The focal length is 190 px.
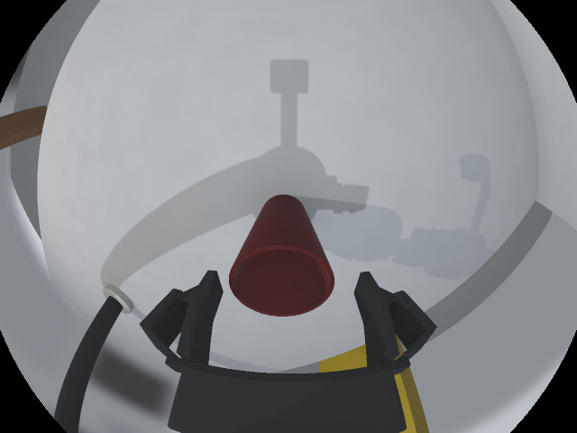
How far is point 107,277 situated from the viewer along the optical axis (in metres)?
0.28

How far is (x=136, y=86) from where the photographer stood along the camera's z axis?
0.443 ft

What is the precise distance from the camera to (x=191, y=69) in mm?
137

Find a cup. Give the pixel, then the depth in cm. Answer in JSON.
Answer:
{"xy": [281, 270], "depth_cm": 17.3}

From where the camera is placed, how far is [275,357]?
40.0 cm

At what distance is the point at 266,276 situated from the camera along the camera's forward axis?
6.38 inches

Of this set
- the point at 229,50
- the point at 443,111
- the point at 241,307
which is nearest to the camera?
the point at 229,50

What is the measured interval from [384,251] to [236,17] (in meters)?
0.33

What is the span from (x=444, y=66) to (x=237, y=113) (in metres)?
0.25

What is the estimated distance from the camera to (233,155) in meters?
0.18

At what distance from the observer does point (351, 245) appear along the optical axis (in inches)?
9.21

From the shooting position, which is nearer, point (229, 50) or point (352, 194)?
point (229, 50)

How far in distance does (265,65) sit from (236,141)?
0.266 feet

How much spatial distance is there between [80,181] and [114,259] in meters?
0.16

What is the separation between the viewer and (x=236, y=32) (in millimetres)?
121

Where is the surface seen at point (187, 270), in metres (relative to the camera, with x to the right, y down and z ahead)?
(-0.152, 0.080, 0.254)

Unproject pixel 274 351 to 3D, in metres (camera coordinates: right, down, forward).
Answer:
(-0.033, 0.319, 0.379)

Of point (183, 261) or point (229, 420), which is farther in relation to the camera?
point (183, 261)
